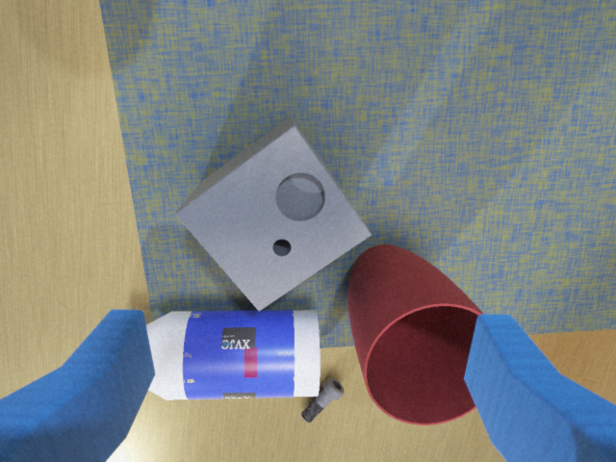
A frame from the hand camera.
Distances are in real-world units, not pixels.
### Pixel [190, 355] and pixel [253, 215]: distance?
Around 102 mm

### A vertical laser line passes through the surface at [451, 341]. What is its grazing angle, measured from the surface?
Around 4 deg

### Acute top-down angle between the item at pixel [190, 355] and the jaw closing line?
Around 1 deg

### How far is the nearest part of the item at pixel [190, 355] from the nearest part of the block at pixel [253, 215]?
Around 27 mm

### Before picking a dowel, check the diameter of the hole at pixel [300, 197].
Around 24 mm

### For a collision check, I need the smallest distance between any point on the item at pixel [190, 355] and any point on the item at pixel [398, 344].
Around 21 mm

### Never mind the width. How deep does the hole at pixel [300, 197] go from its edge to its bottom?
Around 6 mm

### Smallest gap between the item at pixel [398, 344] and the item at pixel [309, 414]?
Around 62 mm

